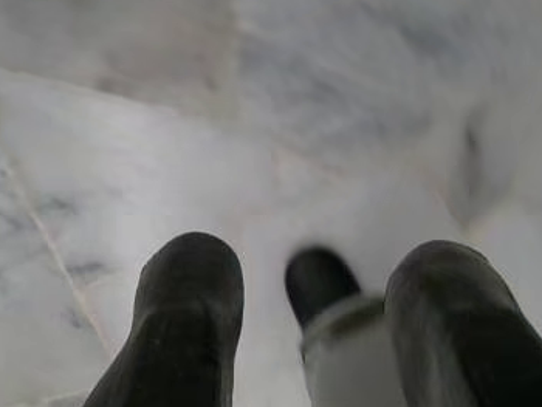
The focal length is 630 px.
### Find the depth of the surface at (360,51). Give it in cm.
59.9 centimetres

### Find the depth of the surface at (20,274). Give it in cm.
62.5 centimetres

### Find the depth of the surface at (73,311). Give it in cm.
62.3 centimetres

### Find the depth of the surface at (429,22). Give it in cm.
59.5 centimetres

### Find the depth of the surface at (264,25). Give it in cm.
60.1 centimetres

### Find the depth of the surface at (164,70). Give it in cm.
60.7 centimetres

